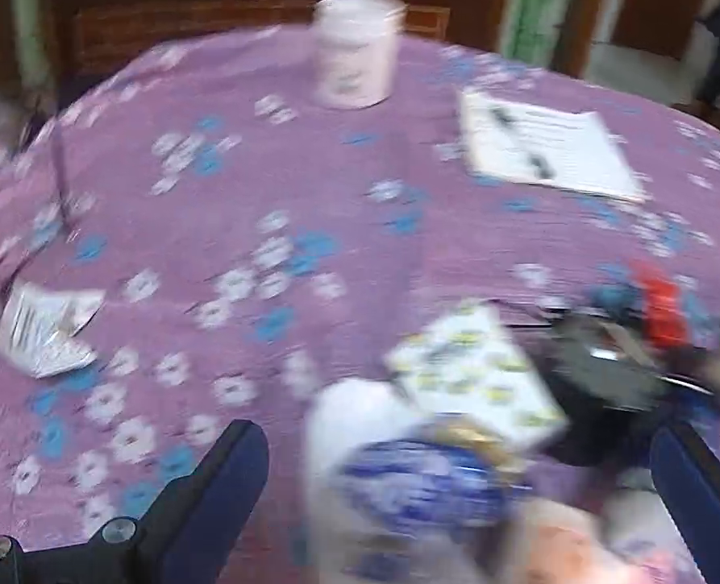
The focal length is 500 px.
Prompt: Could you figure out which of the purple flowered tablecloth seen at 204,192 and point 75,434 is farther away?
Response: purple flowered tablecloth seen at 204,192

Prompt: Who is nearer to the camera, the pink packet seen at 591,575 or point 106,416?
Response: pink packet seen at 591,575

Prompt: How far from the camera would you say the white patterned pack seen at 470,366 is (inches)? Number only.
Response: 8.5

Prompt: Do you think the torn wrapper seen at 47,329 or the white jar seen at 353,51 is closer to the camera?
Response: torn wrapper

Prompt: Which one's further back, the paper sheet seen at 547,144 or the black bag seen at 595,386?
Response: paper sheet

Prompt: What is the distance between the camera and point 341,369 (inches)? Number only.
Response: 10.3

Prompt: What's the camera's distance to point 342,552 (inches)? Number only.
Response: 7.1

